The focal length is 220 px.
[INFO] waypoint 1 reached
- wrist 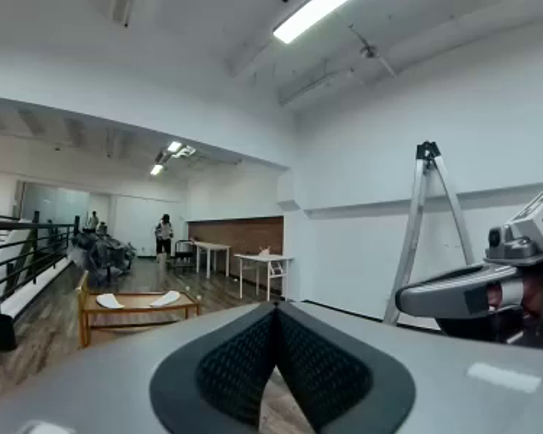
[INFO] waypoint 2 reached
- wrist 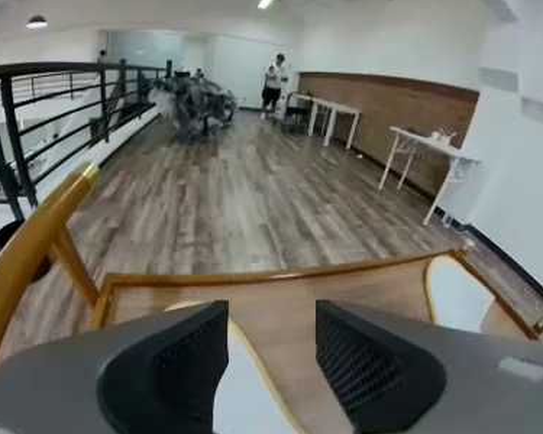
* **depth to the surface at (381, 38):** 256 cm
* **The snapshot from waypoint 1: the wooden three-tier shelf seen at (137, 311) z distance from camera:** 103 cm
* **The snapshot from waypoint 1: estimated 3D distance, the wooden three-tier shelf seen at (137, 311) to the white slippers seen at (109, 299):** 20 cm
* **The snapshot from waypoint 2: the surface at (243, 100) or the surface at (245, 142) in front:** The surface at (245, 142)
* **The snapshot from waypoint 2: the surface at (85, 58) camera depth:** 379 cm
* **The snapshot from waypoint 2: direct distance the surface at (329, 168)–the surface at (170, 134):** 240 cm
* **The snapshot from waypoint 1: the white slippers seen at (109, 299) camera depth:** 104 cm
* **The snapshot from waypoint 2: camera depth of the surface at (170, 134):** 298 cm
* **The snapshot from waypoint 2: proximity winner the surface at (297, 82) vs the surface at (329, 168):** The surface at (329, 168)
